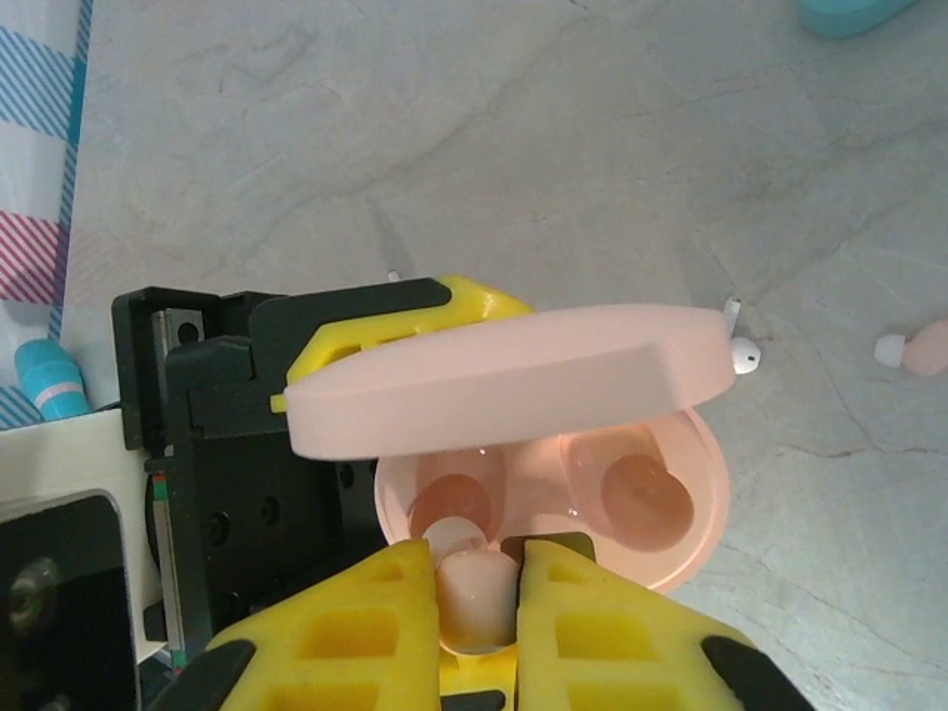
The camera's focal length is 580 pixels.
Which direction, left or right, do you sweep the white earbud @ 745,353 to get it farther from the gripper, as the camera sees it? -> Right.
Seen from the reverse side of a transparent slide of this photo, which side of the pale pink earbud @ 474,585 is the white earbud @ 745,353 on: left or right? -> Left.
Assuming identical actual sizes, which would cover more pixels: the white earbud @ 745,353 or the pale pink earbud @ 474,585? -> The pale pink earbud.
